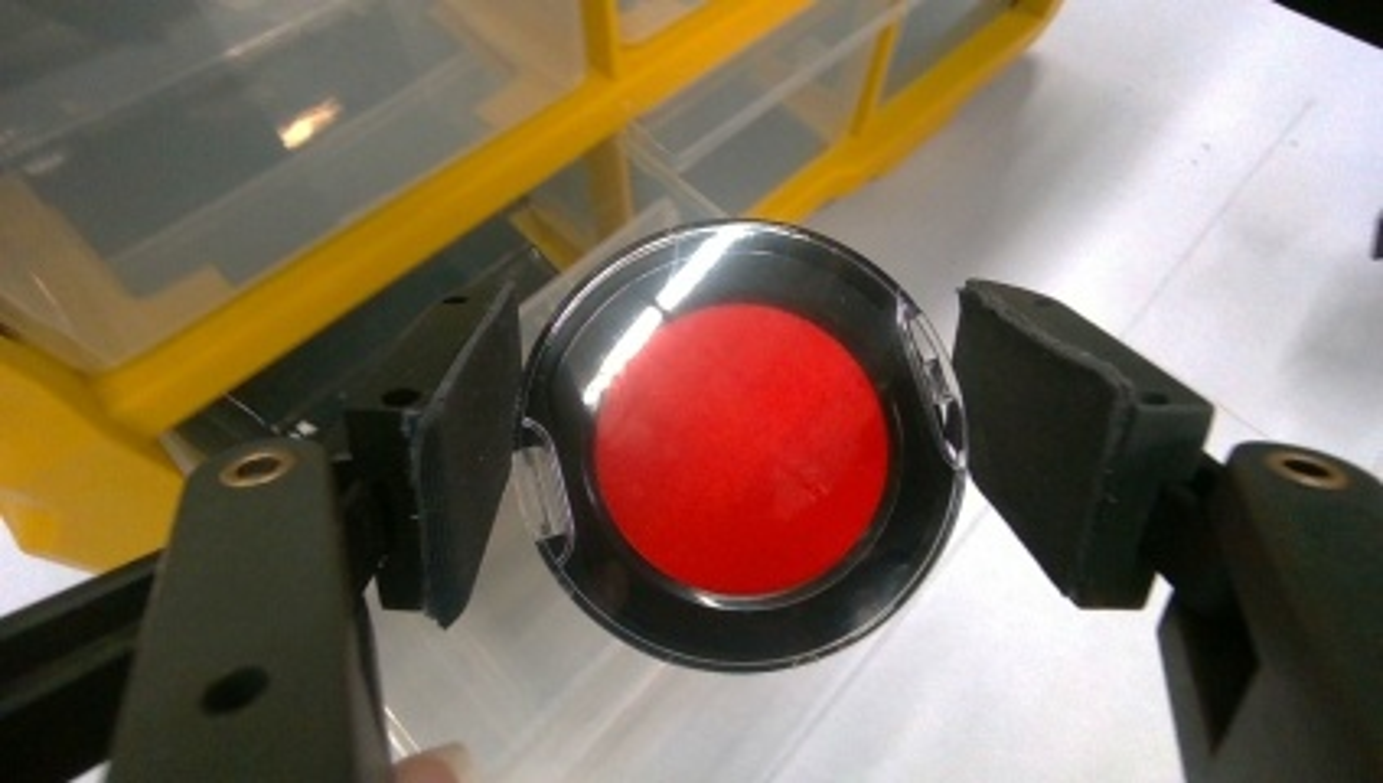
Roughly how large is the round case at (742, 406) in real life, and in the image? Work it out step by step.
Physical span ~ 5.5 cm
Opposite edges: (742, 223), (742, 670)
Apparent span = 670 - 223 = 447 px
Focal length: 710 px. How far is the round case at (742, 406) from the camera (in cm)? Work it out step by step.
Depth = focal length * physical span / apparent span = 710 * 5.5 / 447 = 8.7 cm
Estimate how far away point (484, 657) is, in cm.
21.9
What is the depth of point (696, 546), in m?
0.086
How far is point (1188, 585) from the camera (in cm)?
7.1
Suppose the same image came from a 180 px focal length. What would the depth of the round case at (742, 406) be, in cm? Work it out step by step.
Depth = focal length * physical span / apparent span = 180 * 5.5 / 447 = 2.2 cm
